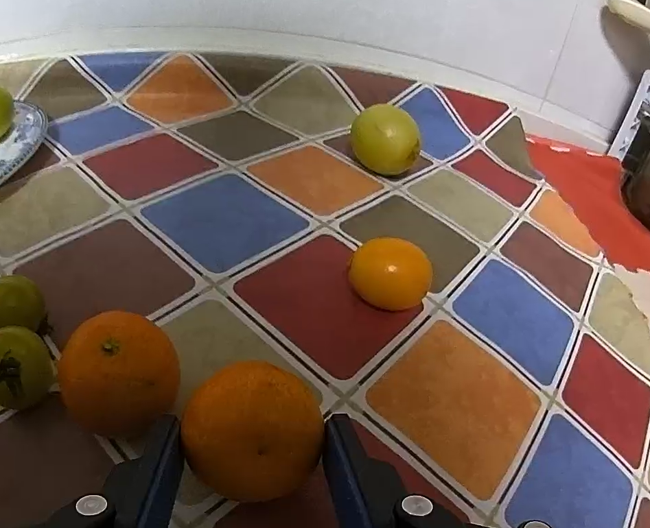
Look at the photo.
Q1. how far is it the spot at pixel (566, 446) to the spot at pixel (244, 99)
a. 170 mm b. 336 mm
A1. b

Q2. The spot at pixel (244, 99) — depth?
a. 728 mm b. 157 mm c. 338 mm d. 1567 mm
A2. c

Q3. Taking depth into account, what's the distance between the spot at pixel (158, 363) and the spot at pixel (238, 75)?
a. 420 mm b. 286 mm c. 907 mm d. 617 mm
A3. b

